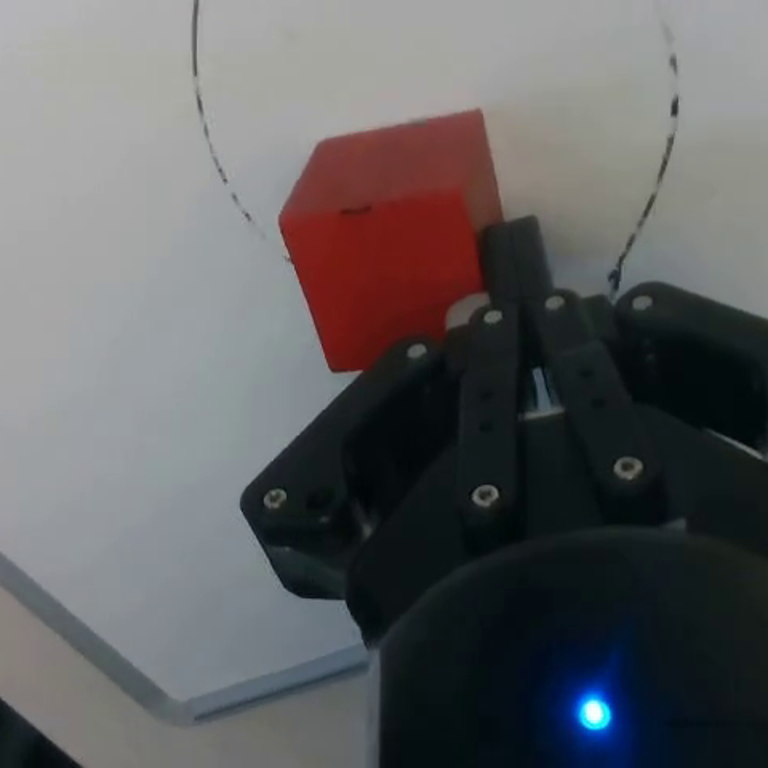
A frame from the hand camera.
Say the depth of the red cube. 8.7 inches
